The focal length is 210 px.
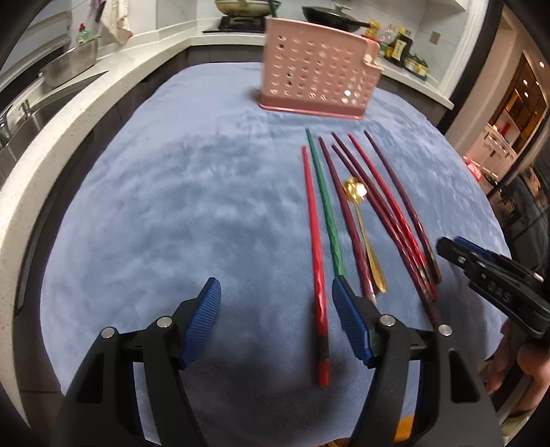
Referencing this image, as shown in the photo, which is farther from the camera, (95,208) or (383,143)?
(383,143)

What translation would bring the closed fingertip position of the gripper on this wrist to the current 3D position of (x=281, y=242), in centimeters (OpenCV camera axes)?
(0.5, -2.0, 3.6)

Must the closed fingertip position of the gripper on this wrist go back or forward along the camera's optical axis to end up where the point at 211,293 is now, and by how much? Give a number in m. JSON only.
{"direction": "back", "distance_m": 0.029}

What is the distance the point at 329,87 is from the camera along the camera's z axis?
0.845 feet

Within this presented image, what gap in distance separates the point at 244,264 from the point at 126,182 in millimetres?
148

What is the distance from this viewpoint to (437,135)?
0.371 metres

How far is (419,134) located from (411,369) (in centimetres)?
41.4

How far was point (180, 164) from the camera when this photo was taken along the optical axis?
7.70 inches

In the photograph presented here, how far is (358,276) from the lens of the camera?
6.30 inches

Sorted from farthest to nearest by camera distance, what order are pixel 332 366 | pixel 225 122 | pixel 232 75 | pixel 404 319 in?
pixel 232 75 > pixel 225 122 > pixel 404 319 > pixel 332 366

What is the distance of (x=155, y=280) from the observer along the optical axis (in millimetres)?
135

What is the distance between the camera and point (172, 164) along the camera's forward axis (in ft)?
0.639

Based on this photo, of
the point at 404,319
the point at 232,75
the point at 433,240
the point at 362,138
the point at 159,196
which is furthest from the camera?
the point at 232,75

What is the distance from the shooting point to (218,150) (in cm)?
21.5

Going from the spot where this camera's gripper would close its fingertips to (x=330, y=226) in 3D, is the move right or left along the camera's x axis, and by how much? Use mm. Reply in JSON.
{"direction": "right", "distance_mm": 48}

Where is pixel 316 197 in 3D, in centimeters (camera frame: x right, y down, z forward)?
(4.0, -2.5, 19.9)

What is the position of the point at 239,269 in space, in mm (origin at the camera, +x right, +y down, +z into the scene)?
(-26, 34, 150)

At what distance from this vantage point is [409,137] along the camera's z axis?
30.8cm

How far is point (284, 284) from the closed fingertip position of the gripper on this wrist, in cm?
2.3

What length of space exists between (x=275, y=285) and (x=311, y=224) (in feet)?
0.202

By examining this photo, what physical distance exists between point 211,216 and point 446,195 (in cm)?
32.0

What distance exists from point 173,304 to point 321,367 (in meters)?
0.112

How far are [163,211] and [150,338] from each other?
0.411ft

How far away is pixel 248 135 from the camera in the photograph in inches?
9.28

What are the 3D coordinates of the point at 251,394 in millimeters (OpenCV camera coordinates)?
(-15, 111, 104)

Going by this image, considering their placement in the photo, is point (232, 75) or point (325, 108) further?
point (232, 75)

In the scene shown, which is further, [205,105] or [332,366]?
[205,105]
